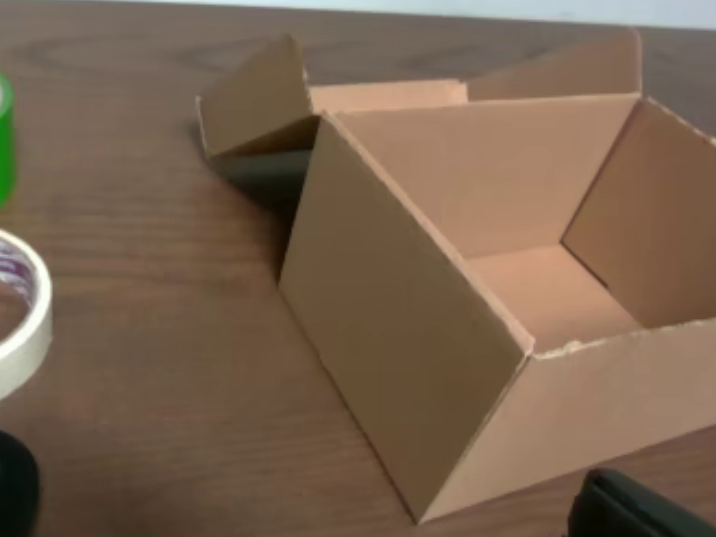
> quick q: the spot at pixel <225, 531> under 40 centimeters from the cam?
Yes
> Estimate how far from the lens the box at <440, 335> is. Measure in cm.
24.2 centimeters
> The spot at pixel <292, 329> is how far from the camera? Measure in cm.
33.2 centimeters
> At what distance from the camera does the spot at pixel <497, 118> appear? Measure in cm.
34.8 centimeters
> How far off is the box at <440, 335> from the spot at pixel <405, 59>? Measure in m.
0.415 meters
